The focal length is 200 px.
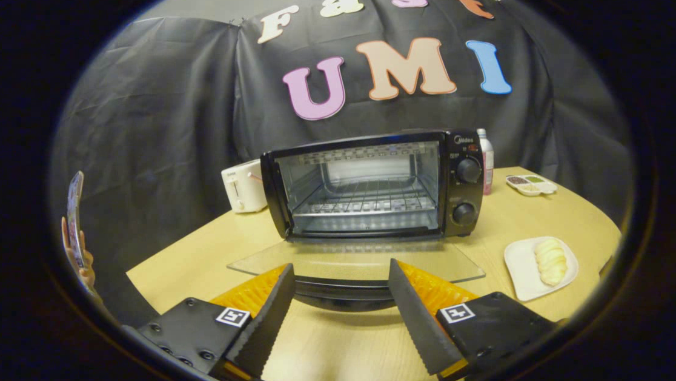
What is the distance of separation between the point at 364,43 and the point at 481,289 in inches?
36.45

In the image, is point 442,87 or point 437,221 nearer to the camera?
point 437,221

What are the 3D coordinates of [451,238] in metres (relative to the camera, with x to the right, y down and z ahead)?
(0.201, 0.098, 0.303)

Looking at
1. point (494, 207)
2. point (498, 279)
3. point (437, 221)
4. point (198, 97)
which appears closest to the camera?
point (498, 279)

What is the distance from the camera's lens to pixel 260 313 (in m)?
0.07

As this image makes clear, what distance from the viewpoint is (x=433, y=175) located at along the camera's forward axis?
0.962 feet

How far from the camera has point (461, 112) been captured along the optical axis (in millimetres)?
586

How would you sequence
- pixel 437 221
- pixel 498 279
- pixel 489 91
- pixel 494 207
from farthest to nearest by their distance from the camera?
1. pixel 489 91
2. pixel 494 207
3. pixel 437 221
4. pixel 498 279

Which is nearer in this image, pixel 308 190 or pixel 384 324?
pixel 384 324

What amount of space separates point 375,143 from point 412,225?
17.6cm

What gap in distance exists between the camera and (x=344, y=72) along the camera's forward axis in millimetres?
664

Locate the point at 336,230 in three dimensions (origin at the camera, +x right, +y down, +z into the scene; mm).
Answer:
(-3, 84, 356)

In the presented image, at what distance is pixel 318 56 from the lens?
670mm

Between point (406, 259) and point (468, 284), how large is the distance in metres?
0.11

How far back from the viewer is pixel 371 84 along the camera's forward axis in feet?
2.13

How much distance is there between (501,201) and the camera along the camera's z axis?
36.7cm

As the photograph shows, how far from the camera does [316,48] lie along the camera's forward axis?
25.97 inches

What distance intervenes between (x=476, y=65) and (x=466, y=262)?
80.6 centimetres

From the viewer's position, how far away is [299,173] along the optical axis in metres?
0.39

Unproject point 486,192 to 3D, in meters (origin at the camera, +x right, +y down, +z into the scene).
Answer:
(0.394, 0.006, 0.421)

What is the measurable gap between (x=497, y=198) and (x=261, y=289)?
0.54 m

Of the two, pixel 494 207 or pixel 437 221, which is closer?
pixel 437 221

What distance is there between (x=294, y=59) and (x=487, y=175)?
93.5 centimetres
